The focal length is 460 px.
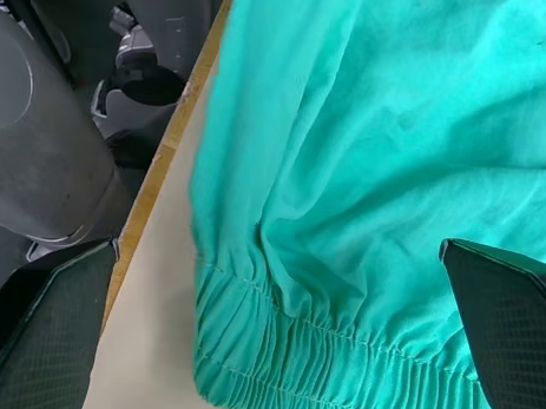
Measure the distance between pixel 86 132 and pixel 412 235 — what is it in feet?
0.852

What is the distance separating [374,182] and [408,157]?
14mm

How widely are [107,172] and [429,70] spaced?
0.872 feet

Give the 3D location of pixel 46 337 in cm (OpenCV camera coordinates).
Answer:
(-3.4, 2.0, 6.8)

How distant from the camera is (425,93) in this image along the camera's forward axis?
0.454ft

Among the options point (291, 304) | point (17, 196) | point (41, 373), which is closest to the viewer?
point (41, 373)

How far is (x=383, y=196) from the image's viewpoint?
130 mm

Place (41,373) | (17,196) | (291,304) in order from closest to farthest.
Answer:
(41,373)
(291,304)
(17,196)

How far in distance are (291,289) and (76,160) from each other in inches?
9.55

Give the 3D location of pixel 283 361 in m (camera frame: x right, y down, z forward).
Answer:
(0.002, 0.037, 0.108)

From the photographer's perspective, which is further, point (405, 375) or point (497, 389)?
point (405, 375)

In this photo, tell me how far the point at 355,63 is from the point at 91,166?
0.241 metres

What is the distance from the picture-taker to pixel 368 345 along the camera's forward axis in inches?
4.66

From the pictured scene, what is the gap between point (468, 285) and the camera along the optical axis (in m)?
0.095

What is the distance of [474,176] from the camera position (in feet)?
0.436

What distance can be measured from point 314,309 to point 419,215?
0.039 meters

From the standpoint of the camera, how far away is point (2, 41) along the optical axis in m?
0.243

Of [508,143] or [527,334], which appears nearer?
[527,334]

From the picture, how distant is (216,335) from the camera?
10.4 cm

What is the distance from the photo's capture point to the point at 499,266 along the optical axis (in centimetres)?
8.4

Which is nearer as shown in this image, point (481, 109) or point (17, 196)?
point (481, 109)

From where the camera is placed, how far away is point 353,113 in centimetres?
13.0

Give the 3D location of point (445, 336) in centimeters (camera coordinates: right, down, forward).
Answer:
(4.5, 3.4, 12.1)
